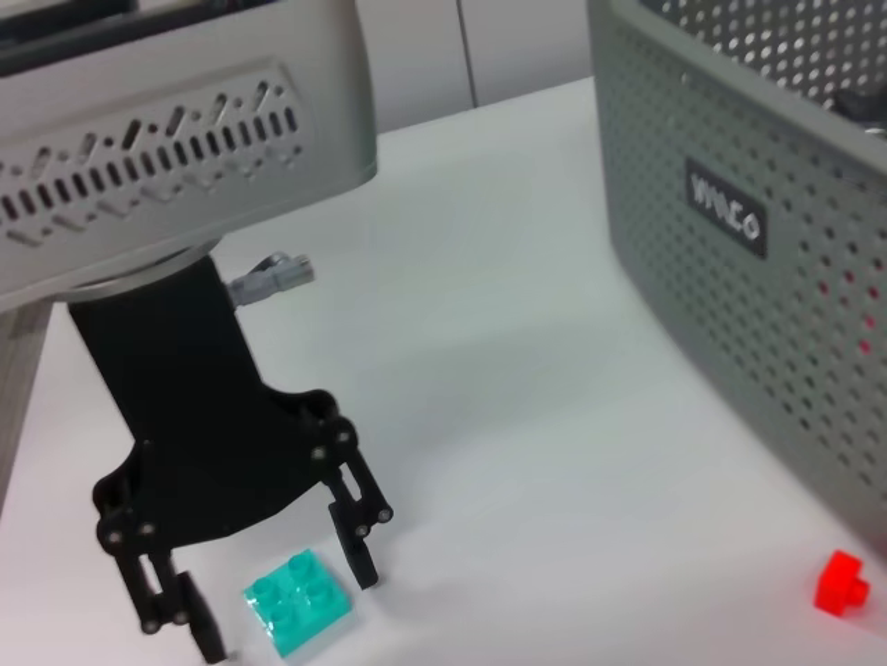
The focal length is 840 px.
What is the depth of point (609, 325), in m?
0.428
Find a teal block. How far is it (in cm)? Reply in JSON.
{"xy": [298, 604], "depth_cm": 31.9}
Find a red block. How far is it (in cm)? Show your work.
Pixel: (839, 584)
Opposite edges: (830, 613), (857, 559)
Apparent size = sqrt((857 - 830)^2 + (613 - 559)^2) = 60 px
Real size: about 2.1 cm
Depth = focal length * real size / apparent size = 840 * 2.1 / 60 = 29.4 cm
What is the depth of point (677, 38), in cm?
30.2
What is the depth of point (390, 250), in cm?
52.4
